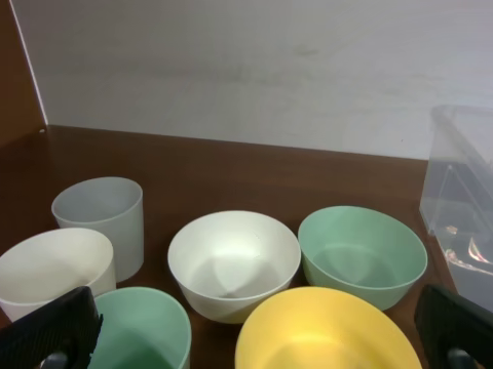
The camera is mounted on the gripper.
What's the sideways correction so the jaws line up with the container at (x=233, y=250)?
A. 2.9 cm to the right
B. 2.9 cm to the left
B
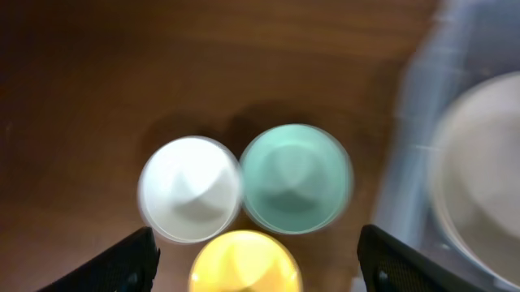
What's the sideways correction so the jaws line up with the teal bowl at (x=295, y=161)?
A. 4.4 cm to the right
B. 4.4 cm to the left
A
